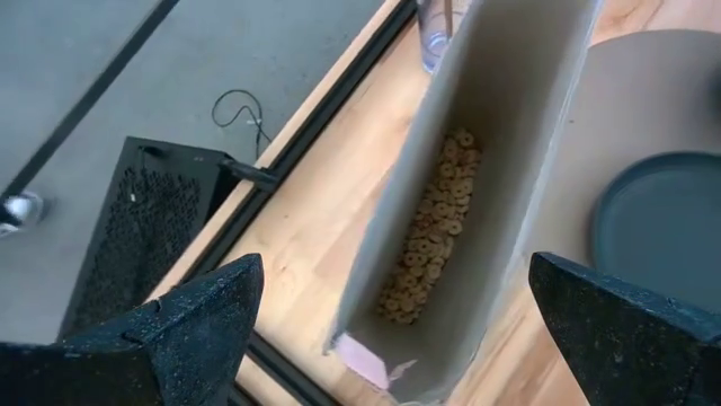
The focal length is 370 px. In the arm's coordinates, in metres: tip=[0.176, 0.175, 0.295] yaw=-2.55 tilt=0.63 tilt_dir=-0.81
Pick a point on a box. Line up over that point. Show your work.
Box: at (473, 169)
Where the gripper would land: (407, 297)
Offset right in the picture ≈ 0.071 m
Offset up in the picture ≈ 0.125 m
Picture right, in the arm's axes = (cos(yaw), sin(yaw)) = (cos(-2.55), sin(-2.55)) = (-0.830, -0.558)
Picture up, in the arm's axes = (-sin(yaw), cos(yaw)) = (0.558, -0.830)
Move = offset right · picture right + offset up · picture up = 0.071 · (-0.830, -0.558) + 0.125 · (0.558, -0.830) = (0.011, -0.143) m
New position = tip + move = (0.176, 0.175) + (0.011, -0.143) = (0.187, 0.032) m
Distance to move = √(0.011² + (-0.143)²) = 0.143 m
Lined up before the move (within 0.02 m)? 0.143 ≥ 0.02, so no
